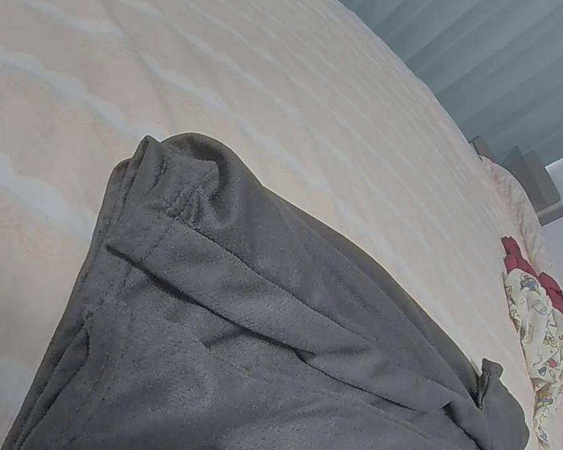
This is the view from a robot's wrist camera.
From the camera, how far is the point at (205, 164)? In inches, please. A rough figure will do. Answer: about 7 inches
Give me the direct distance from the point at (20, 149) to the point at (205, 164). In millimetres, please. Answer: about 90 millimetres
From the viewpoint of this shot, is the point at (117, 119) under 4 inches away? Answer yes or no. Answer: no
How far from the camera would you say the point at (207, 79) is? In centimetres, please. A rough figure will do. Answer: about 27 centimetres
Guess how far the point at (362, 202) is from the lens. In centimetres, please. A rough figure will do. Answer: about 35 centimetres
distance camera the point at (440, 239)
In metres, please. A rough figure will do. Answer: about 0.49 metres
